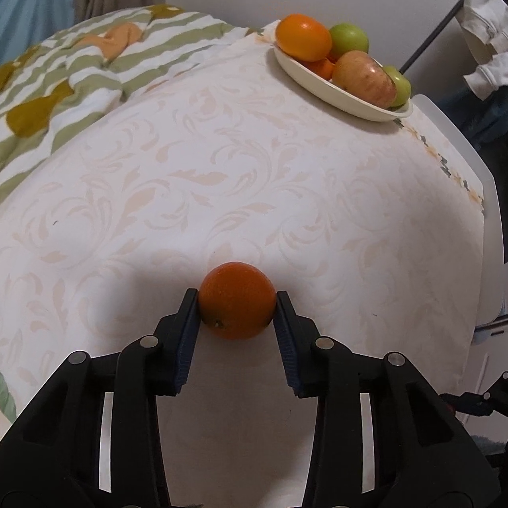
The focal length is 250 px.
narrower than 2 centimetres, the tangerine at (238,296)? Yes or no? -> no
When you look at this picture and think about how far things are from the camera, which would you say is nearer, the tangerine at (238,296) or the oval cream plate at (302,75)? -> Should be the tangerine.
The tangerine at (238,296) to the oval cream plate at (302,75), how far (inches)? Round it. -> Just about 9 inches.
